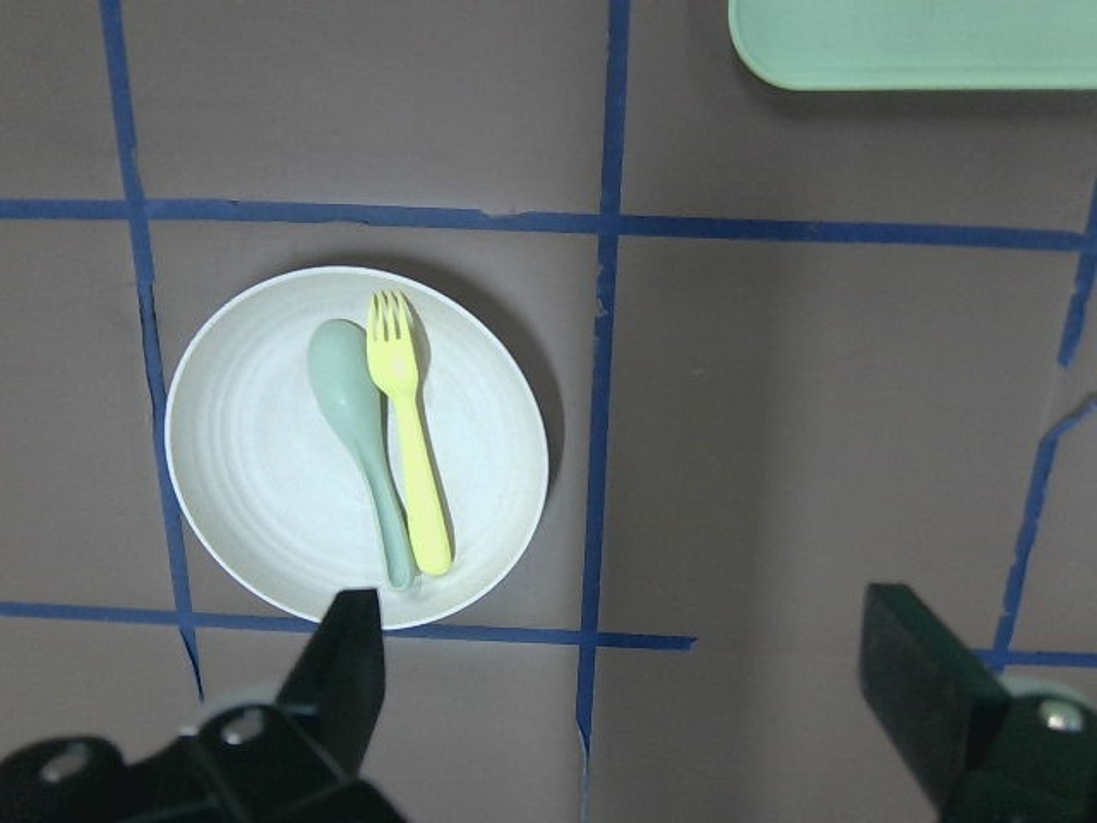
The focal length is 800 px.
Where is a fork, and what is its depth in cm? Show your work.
Position in the image: (389, 350)
Edge pixels: (381, 292), (429, 574)
Apparent span = sqrt((429 - 381)^2 + (574 - 292)^2) = 286 px
Physical span ≈ 15.6 cm
Distance from the camera = focal length * physical span / apparent span = 800 * 15.6 / 286 = 43.6 cm
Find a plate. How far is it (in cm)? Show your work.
Position in the image: (271, 496)
Edge pixels: (166, 425), (548, 467)
Apparent span = sqrt((548 - 166)^2 + (467 - 425)^2) = 384 px
Physical span ≈ 19.6 cm
Distance from the camera = focal length * physical span / apparent span = 800 * 19.6 / 384 = 40.8 cm
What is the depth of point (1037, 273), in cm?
40.1
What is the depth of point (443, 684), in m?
0.485
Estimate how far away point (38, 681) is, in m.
0.494
